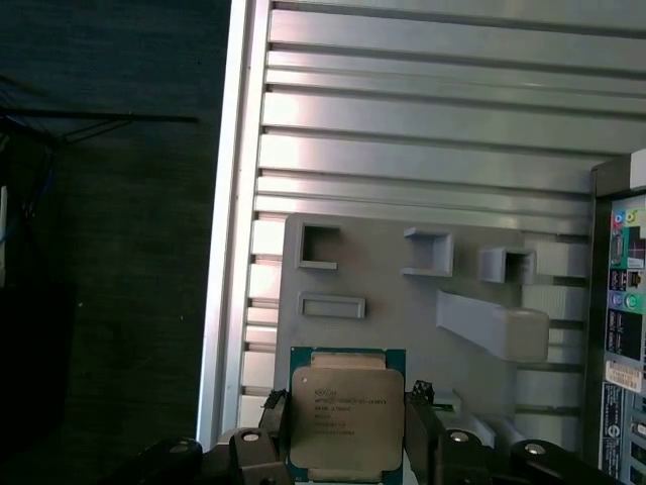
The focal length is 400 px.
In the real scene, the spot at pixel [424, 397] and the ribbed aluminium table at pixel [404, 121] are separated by twenty-eight centimetres, point to point.
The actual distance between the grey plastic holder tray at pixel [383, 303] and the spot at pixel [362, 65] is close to twenty-two centimetres.
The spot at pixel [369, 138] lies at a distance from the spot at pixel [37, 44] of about one hundred thirty-eight centimetres.
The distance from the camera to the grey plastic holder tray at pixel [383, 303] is thirty-six centimetres.
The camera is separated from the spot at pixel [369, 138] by thirty-seven centimetres.
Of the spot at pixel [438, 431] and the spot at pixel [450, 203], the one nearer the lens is the spot at pixel [438, 431].
